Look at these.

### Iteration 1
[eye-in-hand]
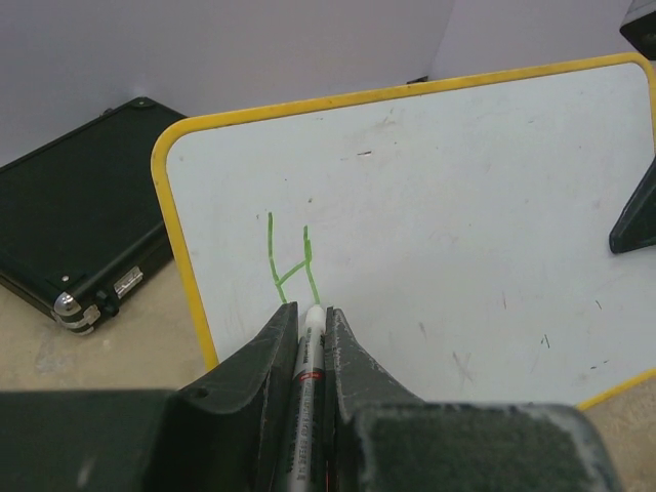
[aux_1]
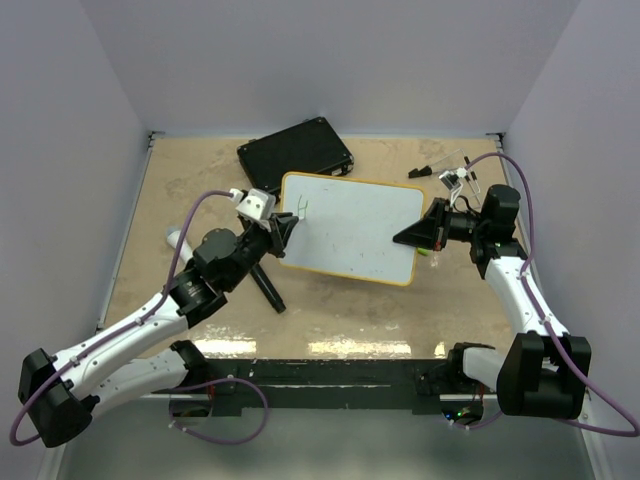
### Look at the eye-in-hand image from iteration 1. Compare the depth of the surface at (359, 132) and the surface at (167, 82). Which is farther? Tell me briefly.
The farther one is the surface at (167, 82).

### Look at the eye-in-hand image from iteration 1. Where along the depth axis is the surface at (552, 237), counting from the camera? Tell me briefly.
235mm from the camera.


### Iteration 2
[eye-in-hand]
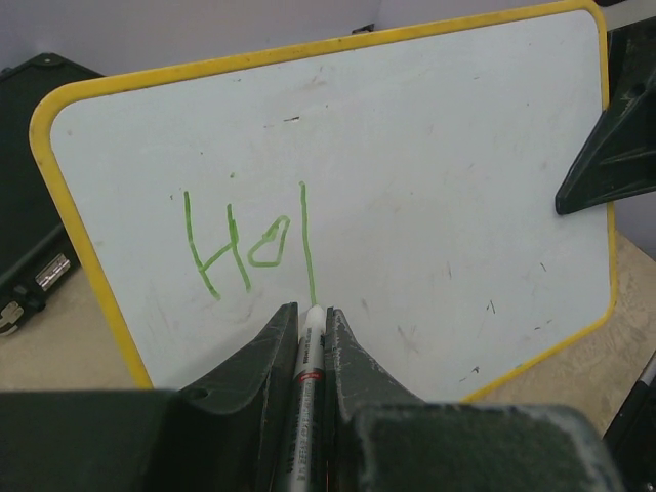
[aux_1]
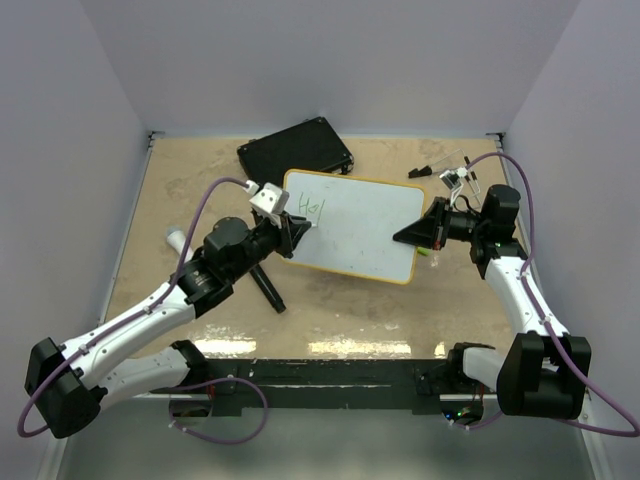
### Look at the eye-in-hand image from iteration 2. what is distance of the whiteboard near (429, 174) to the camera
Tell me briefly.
That's 198mm.

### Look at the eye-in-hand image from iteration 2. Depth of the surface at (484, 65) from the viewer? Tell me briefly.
That's 201mm.

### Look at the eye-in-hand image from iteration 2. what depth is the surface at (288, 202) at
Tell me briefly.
That's 170mm.

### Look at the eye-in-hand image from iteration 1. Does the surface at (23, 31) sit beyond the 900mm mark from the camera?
no

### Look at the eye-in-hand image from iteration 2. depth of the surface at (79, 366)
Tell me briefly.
Roughly 353mm.

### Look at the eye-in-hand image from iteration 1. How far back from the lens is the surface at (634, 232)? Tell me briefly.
244mm, roughly.

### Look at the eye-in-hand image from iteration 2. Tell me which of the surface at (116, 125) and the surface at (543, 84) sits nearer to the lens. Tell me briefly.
I'd say the surface at (116, 125).

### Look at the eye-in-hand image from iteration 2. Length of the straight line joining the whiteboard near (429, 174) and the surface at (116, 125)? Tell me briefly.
Around 137mm, point to point.

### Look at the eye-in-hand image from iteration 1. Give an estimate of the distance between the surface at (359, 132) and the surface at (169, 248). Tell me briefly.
Roughly 329mm.

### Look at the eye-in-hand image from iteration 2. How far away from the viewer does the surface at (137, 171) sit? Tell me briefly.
Looks like 144mm.

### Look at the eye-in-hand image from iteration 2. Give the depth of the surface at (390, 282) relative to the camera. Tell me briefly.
Its depth is about 199mm.

